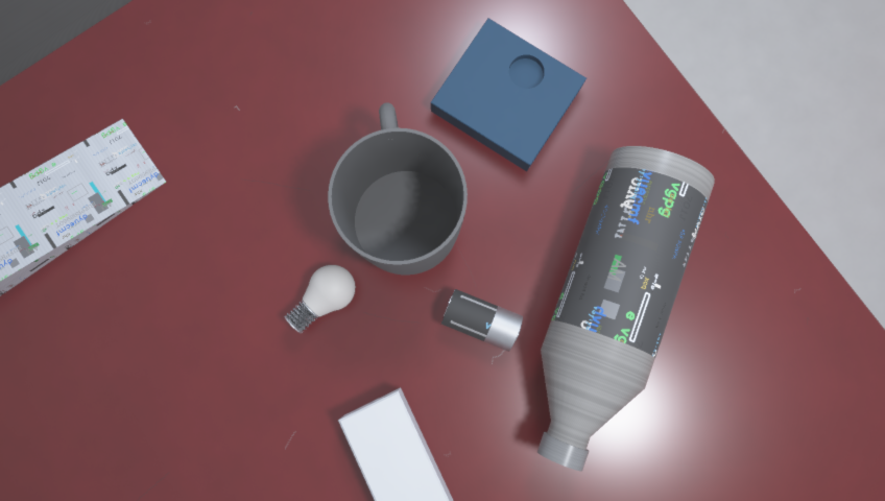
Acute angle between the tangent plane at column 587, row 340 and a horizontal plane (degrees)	26
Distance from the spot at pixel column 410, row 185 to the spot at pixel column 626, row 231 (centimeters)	15.4
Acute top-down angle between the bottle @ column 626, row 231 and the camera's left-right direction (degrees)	69
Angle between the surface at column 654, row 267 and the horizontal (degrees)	14
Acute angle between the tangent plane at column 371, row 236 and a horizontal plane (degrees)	0
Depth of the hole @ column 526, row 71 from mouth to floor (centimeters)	0.6
